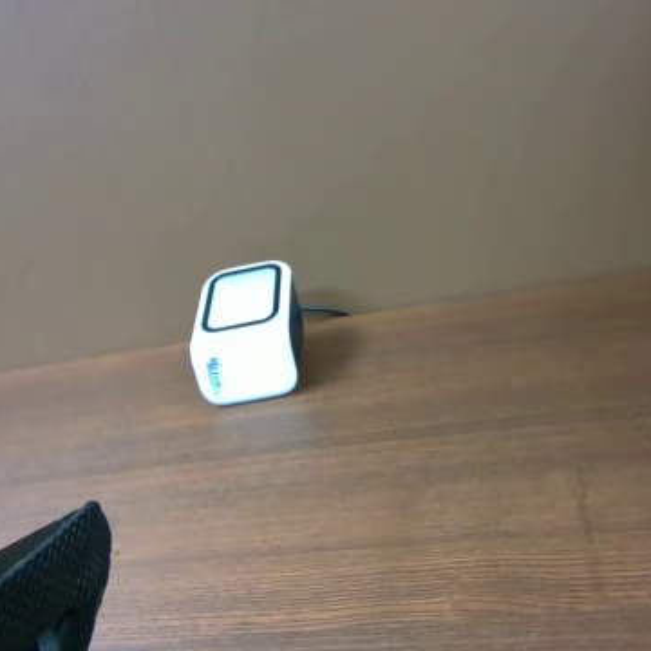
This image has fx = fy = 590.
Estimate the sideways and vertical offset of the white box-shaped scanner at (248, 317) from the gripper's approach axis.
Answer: Left 12.8 centimetres, then down 13.9 centimetres.
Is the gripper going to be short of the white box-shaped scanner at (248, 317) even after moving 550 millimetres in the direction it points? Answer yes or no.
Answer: No.
